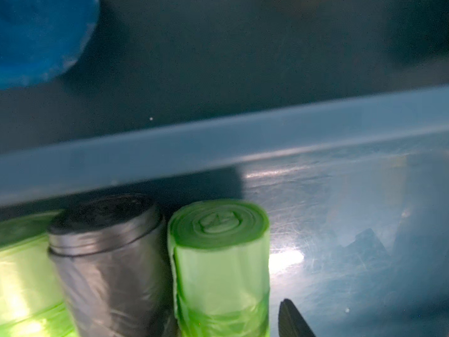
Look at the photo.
<question>How far should the hand move laterally to line up with the grey roll near 109,258?
A: left 4.0 cm
B: right 4.0 cm</question>
<answer>A</answer>
<question>the blue roll near 34,39 less than 21 cm from the end effector fingertips
A: Yes
B: No</question>
<answer>A</answer>
<question>In this image, is the green roll near 223,318 less than 1 cm from the tips of the fingers?
A: Yes
B: No</question>
<answer>B</answer>
